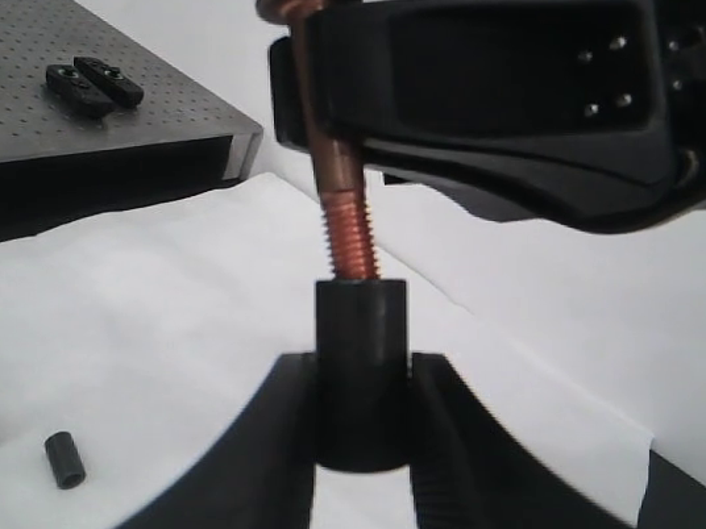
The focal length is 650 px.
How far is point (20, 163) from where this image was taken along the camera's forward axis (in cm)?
62.2

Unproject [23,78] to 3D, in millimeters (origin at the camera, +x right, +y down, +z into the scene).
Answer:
(-381, -216, 748)

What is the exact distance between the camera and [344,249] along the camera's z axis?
0.12 meters

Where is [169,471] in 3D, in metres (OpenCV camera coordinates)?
(-0.131, 0.147, 0.476)

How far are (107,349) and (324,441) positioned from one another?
0.47 meters

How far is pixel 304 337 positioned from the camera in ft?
2.16

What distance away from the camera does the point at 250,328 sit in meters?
0.64

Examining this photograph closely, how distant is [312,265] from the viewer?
2.554 ft

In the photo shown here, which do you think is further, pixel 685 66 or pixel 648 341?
pixel 648 341

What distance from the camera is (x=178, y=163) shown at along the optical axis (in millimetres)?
809

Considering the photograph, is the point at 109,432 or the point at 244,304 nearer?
the point at 109,432

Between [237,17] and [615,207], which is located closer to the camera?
[615,207]

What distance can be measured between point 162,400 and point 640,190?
0.47 metres

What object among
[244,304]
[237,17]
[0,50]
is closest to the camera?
[244,304]

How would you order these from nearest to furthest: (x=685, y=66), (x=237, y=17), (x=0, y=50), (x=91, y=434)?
1. (x=685, y=66)
2. (x=91, y=434)
3. (x=0, y=50)
4. (x=237, y=17)

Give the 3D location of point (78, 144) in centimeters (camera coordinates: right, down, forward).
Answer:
(-28.8, -12.7, 68.0)

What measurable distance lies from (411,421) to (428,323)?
66.9cm

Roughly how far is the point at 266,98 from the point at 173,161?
180mm

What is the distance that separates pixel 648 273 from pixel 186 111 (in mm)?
601

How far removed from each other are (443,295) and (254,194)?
28.2cm

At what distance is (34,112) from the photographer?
696mm

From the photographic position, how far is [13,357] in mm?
502

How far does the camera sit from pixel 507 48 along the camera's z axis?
11.0 cm
